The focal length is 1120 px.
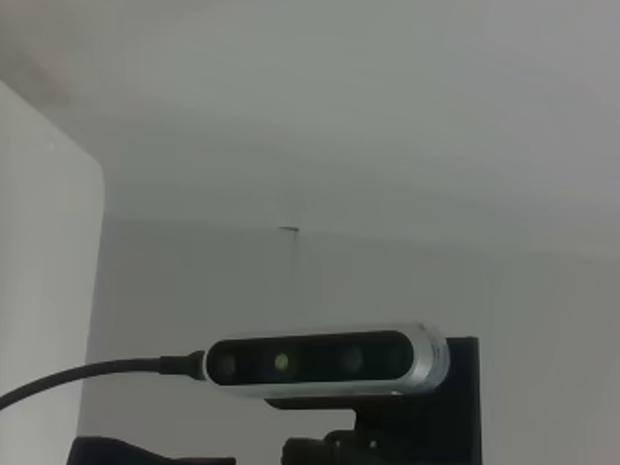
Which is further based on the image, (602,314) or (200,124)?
(602,314)

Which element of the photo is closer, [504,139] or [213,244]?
[504,139]

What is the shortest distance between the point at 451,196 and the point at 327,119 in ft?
0.519

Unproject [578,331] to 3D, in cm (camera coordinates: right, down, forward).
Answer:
(20.6, 7.6, 87.0)

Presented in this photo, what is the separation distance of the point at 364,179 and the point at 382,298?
0.186 m

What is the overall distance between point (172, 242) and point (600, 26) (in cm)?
46.3

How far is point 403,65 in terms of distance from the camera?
0.537 m

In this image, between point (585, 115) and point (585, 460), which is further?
point (585, 460)

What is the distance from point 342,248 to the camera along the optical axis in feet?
2.902

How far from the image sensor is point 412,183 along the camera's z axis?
718 mm

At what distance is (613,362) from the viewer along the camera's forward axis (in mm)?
865

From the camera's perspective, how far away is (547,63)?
1.736 feet

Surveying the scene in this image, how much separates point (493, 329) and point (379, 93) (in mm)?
351

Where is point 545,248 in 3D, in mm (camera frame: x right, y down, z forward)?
(180, 12, 863)

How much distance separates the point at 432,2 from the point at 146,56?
0.484 ft

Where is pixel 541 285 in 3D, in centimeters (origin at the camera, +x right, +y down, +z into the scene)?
(18.0, 4.1, 87.7)

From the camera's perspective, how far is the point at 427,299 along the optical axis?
2.877 feet

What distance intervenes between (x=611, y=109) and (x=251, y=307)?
14.79 inches

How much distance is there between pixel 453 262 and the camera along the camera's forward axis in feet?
2.891

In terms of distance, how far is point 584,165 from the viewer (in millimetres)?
668

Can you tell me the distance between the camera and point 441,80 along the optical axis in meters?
0.552
